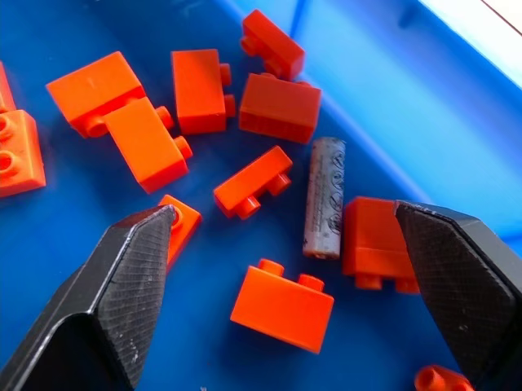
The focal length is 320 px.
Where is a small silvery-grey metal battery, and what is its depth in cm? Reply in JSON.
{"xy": [321, 243], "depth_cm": 11.6}
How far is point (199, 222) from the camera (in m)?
0.127
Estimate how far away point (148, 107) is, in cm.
12.7
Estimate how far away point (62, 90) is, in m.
0.126
